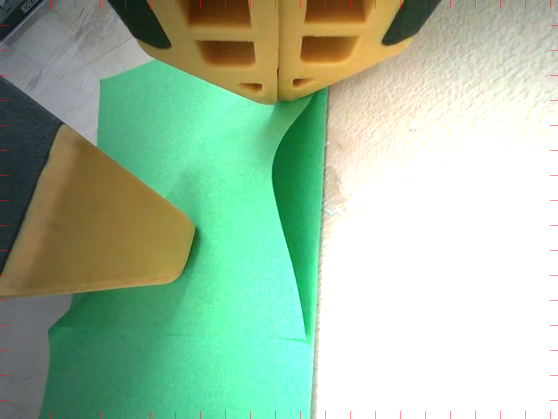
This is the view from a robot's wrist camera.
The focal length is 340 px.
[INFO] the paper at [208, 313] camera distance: 0.083 m
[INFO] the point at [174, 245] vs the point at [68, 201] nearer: the point at [68, 201]
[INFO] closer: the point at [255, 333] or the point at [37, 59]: the point at [255, 333]
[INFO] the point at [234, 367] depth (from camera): 0.075 m
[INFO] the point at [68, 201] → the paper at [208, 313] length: 0.040 m
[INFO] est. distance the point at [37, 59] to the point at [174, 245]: 0.275 m
